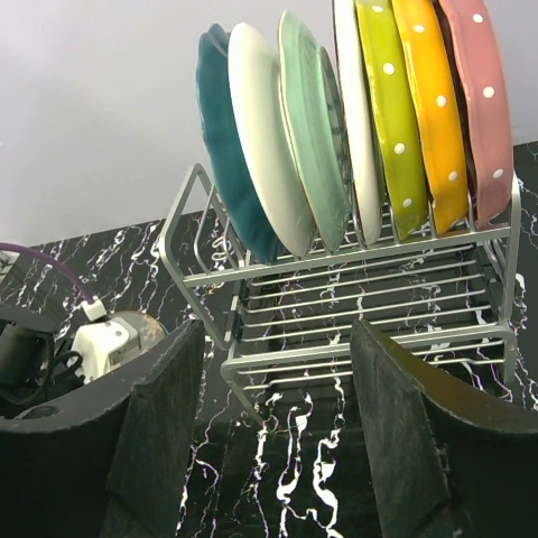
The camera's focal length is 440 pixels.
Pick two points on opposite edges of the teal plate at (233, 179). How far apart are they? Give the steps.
True size ~ 18.8 cm
Edges: (202, 33), (259, 260)
Apparent size = sqrt((259 - 202)**2 + (260 - 33)**2) = 234 px
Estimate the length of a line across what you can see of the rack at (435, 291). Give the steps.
True size ~ 30.9 cm
Edges: (180, 290), (513, 301)
Apparent size = sqrt((513 - 180)**2 + (301 - 290)**2) = 333 px
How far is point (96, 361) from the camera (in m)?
0.43
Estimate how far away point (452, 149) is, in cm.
27.9
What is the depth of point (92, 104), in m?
0.72
